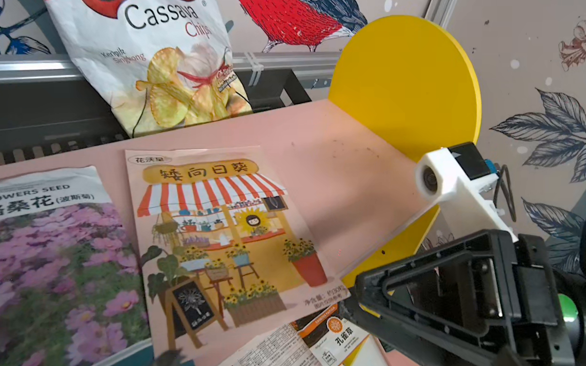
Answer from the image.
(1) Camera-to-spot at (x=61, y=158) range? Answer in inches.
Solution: 10.5
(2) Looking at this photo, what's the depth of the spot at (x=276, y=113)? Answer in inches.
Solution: 15.0
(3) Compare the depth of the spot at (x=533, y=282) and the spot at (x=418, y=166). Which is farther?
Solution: spot at (x=418, y=166)
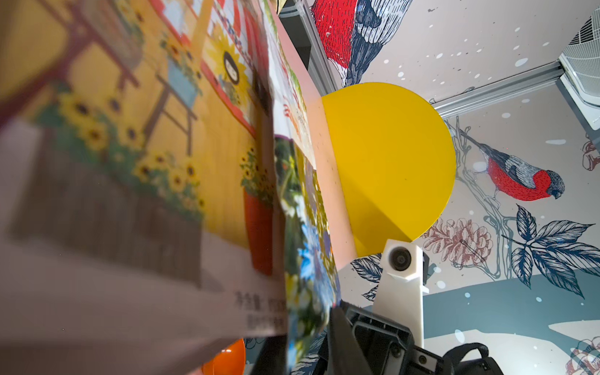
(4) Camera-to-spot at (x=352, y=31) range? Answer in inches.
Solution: 16.9
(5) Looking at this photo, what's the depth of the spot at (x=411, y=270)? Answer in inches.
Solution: 8.9
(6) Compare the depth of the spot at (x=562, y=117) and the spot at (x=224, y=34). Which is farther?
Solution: spot at (x=562, y=117)
